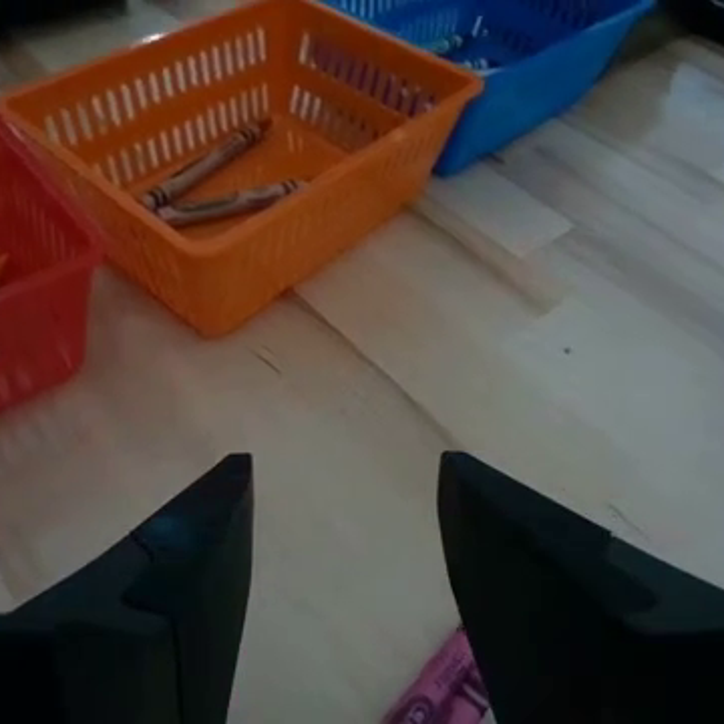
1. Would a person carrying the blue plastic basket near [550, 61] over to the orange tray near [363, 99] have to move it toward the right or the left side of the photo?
left
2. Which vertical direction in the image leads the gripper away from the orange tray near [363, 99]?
down
